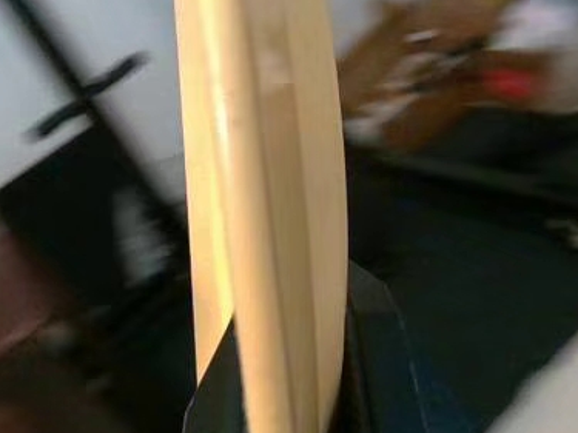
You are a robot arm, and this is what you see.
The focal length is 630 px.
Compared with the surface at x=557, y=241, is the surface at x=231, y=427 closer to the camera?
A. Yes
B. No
A
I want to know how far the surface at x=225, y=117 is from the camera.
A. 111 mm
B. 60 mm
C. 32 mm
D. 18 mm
B
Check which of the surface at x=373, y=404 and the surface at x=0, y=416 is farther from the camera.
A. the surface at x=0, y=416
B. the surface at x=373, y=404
A
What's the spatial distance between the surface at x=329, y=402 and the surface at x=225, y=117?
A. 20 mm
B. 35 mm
B
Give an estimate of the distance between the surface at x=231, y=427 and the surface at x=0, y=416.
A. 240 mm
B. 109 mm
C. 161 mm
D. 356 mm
D
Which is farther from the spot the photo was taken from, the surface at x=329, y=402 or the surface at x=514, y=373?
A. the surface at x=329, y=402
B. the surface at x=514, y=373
B
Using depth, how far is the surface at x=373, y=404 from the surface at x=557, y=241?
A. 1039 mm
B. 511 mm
A
